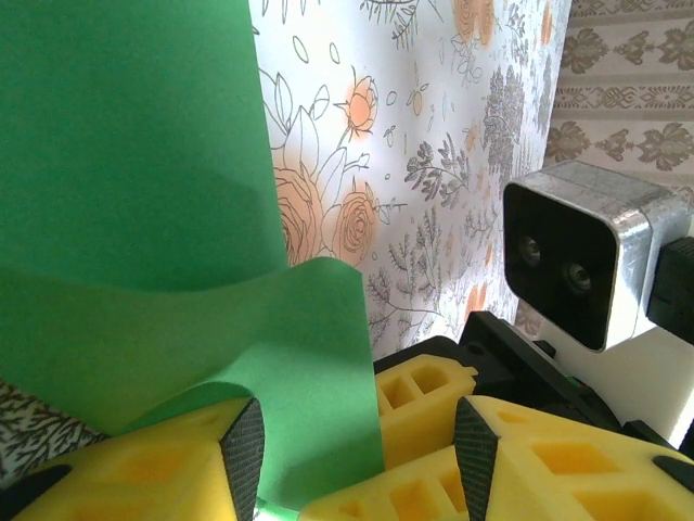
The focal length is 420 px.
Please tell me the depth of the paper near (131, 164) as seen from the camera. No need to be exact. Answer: About 6 cm.
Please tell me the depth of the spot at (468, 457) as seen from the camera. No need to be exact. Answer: About 8 cm.
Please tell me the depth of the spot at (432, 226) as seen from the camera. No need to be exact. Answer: About 21 cm.
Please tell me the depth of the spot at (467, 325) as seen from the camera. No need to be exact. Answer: About 16 cm.
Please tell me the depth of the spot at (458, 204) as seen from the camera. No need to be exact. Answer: About 25 cm.
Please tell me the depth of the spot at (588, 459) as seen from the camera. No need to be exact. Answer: About 7 cm.
